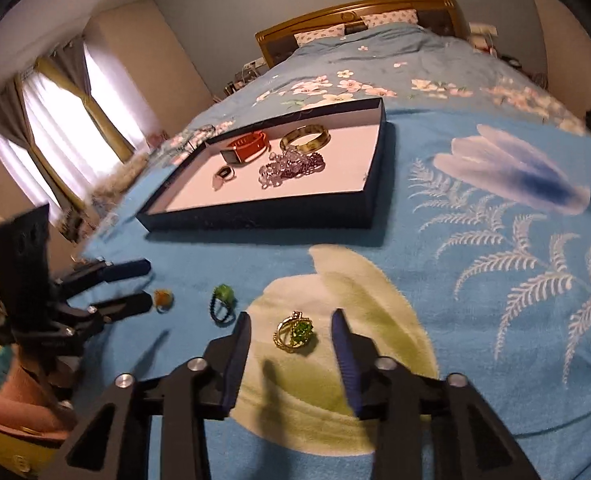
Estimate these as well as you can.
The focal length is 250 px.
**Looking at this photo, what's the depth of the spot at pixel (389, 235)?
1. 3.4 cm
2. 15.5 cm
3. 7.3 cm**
2

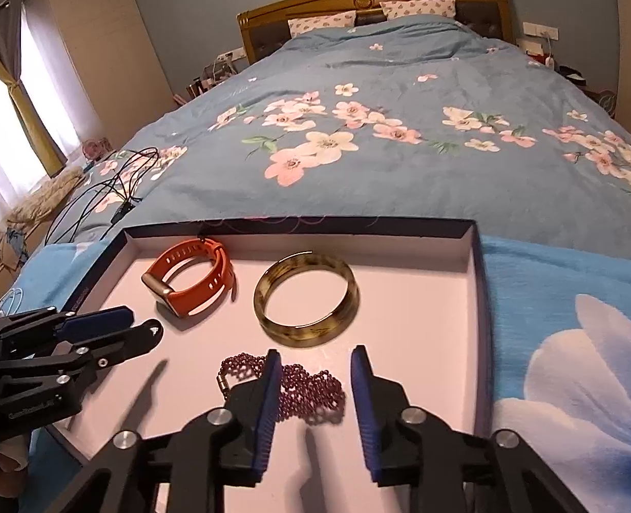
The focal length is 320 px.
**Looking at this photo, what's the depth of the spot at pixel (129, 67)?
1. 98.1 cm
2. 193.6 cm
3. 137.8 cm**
2

